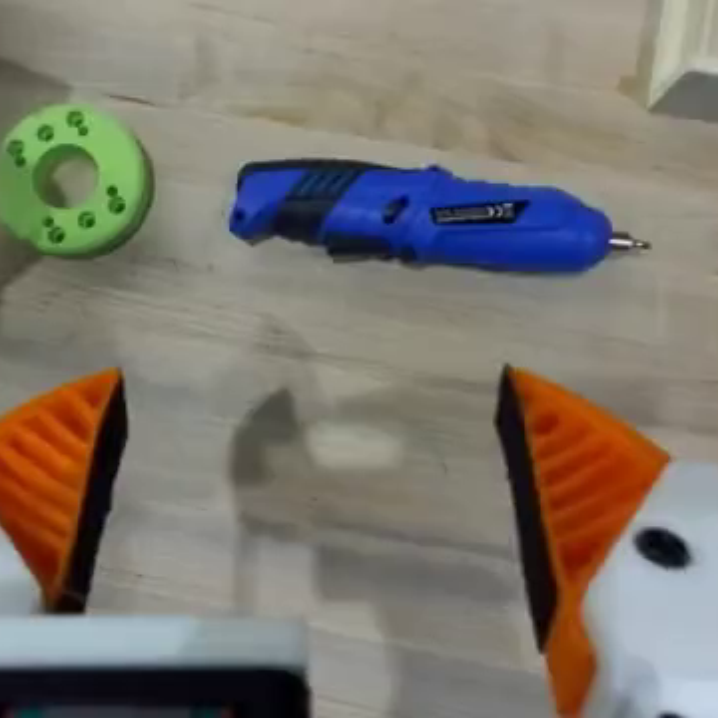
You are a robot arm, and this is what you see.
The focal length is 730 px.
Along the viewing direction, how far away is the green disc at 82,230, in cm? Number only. 41.2
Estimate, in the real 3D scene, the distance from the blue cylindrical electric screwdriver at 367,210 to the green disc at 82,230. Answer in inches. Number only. 6.3
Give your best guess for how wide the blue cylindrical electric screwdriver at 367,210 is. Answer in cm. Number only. 5.0
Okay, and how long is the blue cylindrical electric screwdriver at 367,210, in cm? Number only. 20.0
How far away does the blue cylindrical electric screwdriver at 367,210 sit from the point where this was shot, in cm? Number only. 38.8
